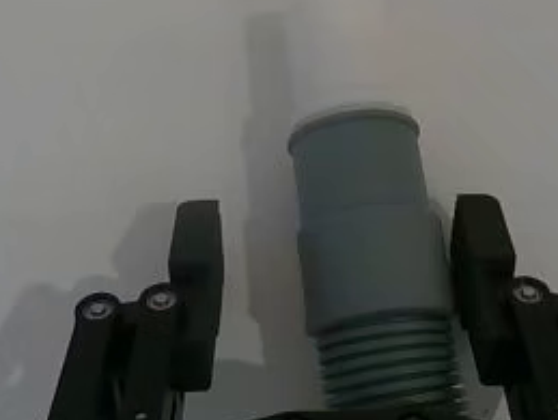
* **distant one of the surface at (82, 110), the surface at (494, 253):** surface at (82, 110)
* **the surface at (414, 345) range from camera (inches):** 6
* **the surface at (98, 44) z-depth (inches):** 7
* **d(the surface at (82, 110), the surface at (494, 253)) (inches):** 4
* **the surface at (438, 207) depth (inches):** 7
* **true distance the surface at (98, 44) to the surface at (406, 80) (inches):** 3
